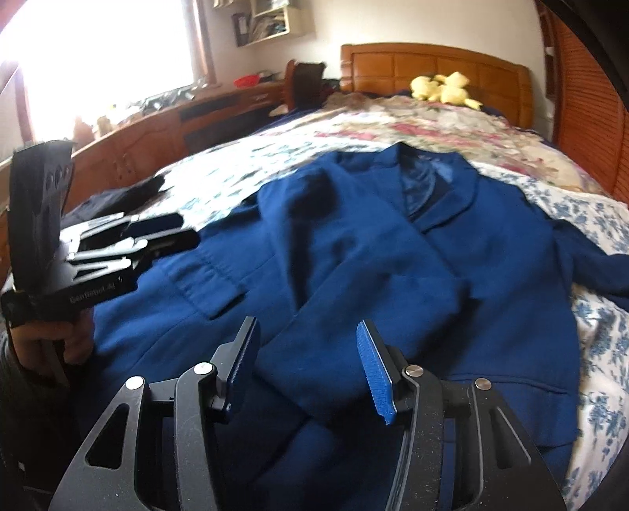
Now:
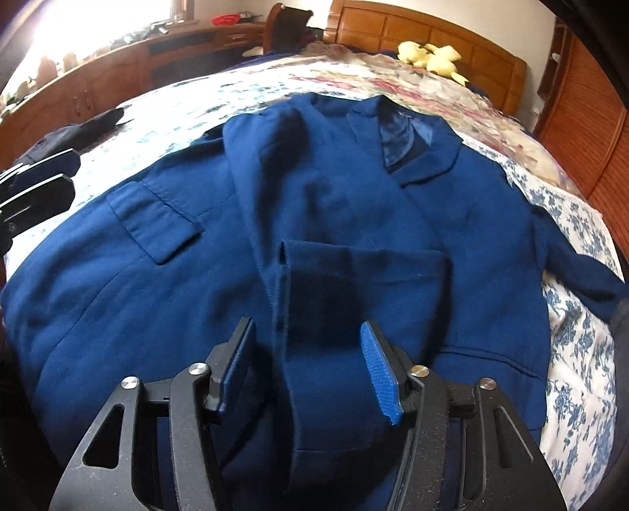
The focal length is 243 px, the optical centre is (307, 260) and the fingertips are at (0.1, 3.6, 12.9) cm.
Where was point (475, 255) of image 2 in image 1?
[496, 286]
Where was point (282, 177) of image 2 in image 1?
[312, 235]
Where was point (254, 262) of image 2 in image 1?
[291, 314]
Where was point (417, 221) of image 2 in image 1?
[438, 262]
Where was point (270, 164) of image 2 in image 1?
[300, 224]
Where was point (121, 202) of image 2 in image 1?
[172, 266]
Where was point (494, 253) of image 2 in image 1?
[514, 280]
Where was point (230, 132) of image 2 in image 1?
[264, 198]
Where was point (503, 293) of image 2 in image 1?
[524, 315]
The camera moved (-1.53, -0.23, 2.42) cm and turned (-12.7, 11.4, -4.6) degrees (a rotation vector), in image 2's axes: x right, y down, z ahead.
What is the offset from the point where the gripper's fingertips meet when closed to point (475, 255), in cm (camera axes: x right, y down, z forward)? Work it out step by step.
In image 1: (496, 286)
Lens distortion: too large to triangulate
Depth: about 17.1 cm
Right of the camera: about 14.3 cm
Down from the camera: about -0.4 cm
From the fingertips = (right, down, depth) - fingertips = (14.3, -0.4, 17.1) - (0.1, 3.6, 12.9) = (14.2, -4.0, 4.2) cm
Between the fingers? no
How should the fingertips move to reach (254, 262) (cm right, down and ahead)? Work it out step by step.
In image 1: (291, 314)
Lens distortion: small
Without the rotation = (291, 314) rotated by (12.7, -11.4, 4.6) degrees = (240, 257)
Parallax in x = 240 - 254 = -14 px
Pixels from centre = 240 - 307 = -67 px
Depth = (focal length * move right - pixels from centre * move ahead) / parallax = (243 * (-1.53) - (-67) * 2.42) / (-14) = (-371.79 - (-162.14)) / (-14) = -209.65 / (-14) = 15.0 cm
Right of the camera = (x - centre x) * depth / focal length = (254 - 307) * 15.0 / 243 = -3.3 cm
Down from the camera = (y - centre y) * depth / focal length = (262 - 260) * 15.0 / 243 = 0.1 cm
From the fingertips = (right, down, depth) - fingertips = (-3.3, 0.1, 15.0) - (0.1, 3.6, 12.9) = (-3.4, -3.5, 2.1) cm
Between the fingers? no
